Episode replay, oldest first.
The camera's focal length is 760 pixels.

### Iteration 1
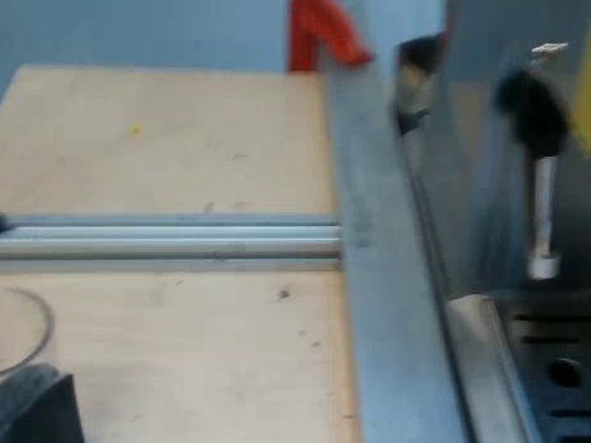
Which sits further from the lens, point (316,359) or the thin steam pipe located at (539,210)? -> point (316,359)

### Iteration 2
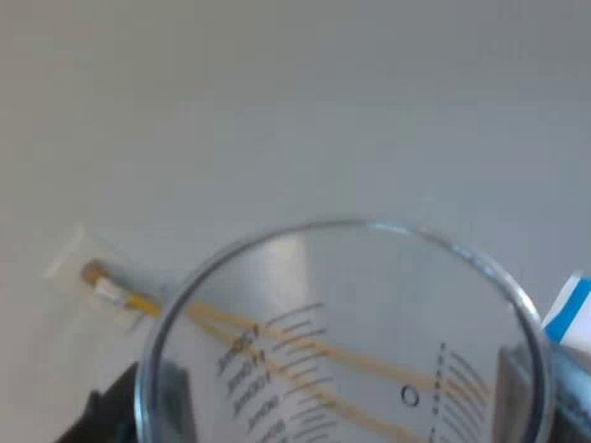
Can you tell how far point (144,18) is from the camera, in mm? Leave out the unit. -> 858
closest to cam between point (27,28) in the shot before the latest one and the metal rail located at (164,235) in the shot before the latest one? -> metal rail located at (164,235) in the shot before the latest one
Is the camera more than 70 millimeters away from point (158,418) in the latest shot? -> yes
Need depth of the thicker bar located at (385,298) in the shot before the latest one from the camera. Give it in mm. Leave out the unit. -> 437
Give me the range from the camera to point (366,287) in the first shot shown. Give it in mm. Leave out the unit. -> 444
